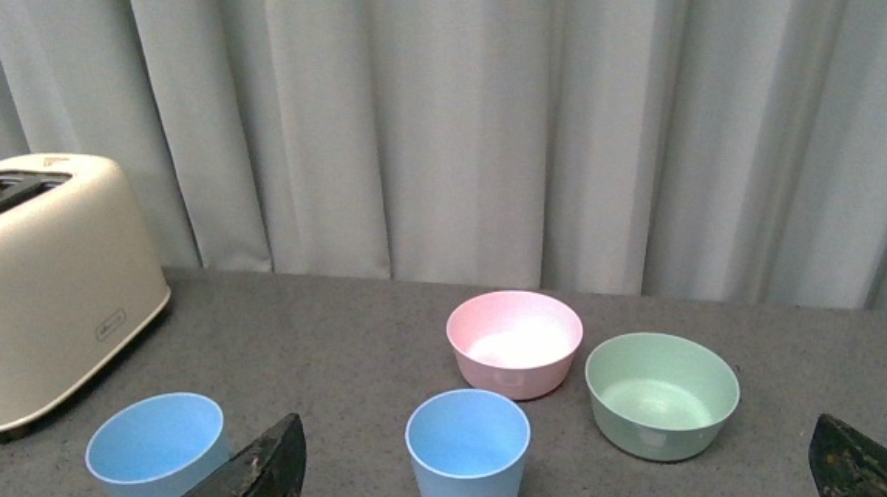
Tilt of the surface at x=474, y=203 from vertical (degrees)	3
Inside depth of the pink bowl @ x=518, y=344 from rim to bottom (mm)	43
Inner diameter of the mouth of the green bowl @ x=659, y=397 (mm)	115
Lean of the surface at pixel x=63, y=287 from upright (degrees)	3
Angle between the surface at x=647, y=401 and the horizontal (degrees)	7
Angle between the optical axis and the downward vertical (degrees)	63
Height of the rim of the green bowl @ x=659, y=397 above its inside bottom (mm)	44
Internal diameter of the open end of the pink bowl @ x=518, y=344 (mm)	114
